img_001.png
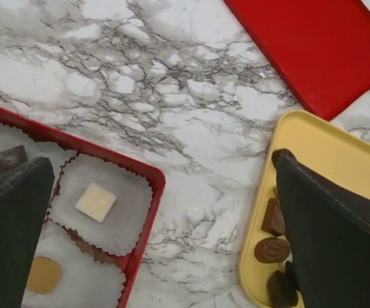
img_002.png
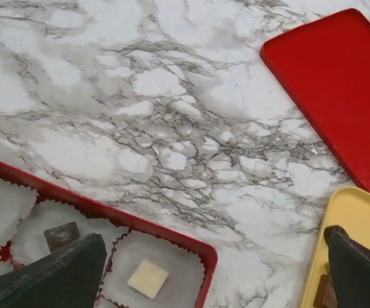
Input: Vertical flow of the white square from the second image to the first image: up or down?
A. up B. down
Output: A. up
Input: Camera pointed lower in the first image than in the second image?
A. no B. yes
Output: B. yes
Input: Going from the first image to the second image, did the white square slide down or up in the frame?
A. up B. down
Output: B. down
